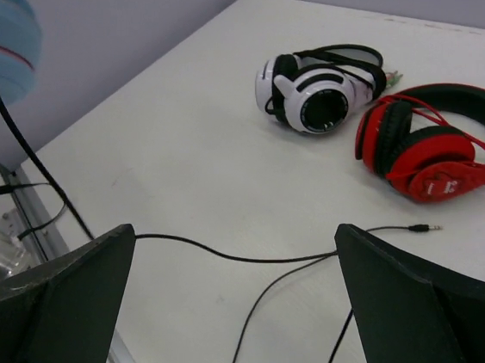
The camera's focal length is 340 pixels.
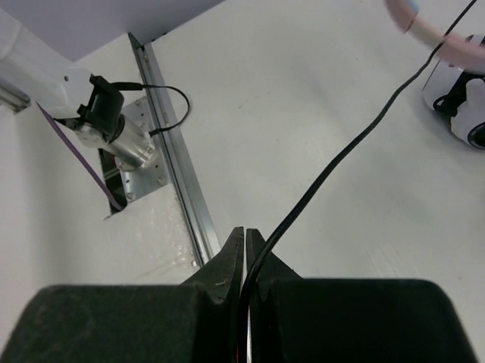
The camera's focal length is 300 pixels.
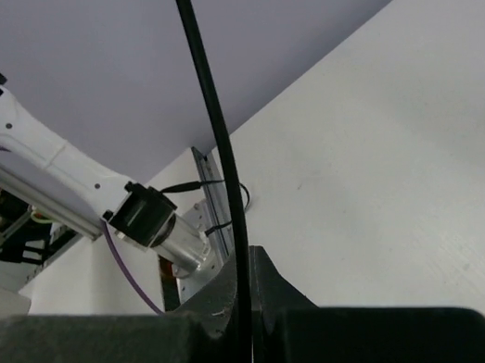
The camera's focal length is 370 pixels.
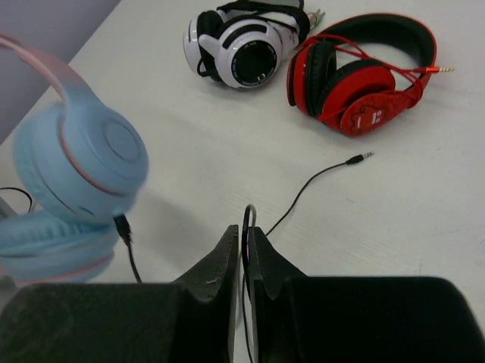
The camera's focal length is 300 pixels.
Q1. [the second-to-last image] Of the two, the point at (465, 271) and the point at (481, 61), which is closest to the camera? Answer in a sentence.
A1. From the camera's viewpoint, the closer of the point at (465, 271) and the point at (481, 61) is the point at (465, 271).

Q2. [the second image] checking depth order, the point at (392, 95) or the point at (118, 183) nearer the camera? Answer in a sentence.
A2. Of the point at (392, 95) and the point at (118, 183), the camera is closer to the point at (392, 95).

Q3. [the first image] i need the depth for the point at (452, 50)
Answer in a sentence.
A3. The range from the camera to the point at (452, 50) is 522 mm.

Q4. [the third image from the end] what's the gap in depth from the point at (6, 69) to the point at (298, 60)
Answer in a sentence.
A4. The range offset of the point at (298, 60) beyond the point at (6, 69) is 207 mm.

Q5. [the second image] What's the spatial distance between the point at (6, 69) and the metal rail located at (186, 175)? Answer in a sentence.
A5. distance from the point at (6, 69) to the metal rail located at (186, 175) is roughly 268 mm

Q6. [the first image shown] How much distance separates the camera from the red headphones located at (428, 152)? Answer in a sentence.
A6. The range from the camera to the red headphones located at (428, 152) is 335 mm.

